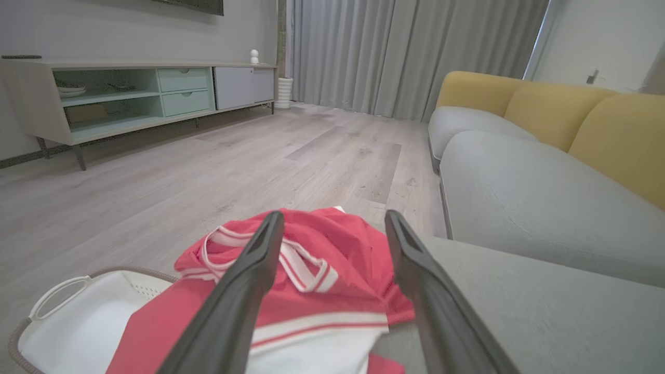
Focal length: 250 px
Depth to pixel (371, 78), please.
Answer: Maybe 3.424 metres.
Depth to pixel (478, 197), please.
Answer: Maybe 0.770 metres.
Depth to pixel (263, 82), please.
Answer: Maybe 2.556 metres.
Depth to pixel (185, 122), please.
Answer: Maybe 2.214 metres.
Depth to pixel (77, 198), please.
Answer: Maybe 1.063 metres.
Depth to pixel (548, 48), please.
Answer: Maybe 2.448 metres.
